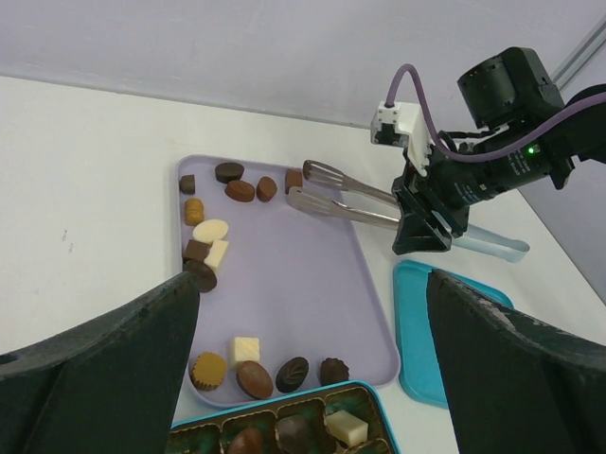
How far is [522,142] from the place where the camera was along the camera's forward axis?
35.3 cm

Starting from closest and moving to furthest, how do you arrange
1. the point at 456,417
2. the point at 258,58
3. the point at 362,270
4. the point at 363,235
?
the point at 456,417
the point at 362,270
the point at 363,235
the point at 258,58

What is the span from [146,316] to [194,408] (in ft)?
0.885

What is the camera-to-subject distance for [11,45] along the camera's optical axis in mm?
504

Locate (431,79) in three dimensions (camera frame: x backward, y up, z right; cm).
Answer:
(-72.6, 26.4, 23.1)

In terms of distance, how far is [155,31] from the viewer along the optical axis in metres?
0.535

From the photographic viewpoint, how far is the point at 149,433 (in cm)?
10.4

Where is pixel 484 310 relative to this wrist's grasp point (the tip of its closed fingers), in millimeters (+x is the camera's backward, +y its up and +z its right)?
(49, -2, 42)

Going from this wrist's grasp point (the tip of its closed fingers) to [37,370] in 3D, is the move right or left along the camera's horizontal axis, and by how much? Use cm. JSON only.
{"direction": "left", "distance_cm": 4.6}

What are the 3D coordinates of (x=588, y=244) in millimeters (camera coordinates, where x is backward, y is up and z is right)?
(-756, -34, 545)

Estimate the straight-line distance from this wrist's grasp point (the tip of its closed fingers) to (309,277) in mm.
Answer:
318

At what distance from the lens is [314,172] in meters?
0.556

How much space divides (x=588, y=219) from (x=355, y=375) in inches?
24.63

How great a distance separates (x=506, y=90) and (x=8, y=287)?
464 mm

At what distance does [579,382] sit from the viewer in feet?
0.202

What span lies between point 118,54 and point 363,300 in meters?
0.448

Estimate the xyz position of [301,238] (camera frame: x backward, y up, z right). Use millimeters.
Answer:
(-498, -15, -1)

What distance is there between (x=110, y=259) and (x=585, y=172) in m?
0.826

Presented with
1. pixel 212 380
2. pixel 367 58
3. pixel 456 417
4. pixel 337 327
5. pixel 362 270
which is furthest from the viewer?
pixel 367 58

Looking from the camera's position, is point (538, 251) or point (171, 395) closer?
point (171, 395)

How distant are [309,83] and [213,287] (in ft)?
1.320

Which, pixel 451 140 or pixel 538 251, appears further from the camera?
pixel 538 251

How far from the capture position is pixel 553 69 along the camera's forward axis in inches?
31.07

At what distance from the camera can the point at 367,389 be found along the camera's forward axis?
34.3 cm

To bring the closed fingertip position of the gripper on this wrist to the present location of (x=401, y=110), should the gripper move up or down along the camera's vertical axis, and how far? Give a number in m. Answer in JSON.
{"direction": "up", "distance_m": 0.135}

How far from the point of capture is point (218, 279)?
0.420 meters

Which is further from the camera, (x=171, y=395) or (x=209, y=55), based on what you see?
(x=209, y=55)
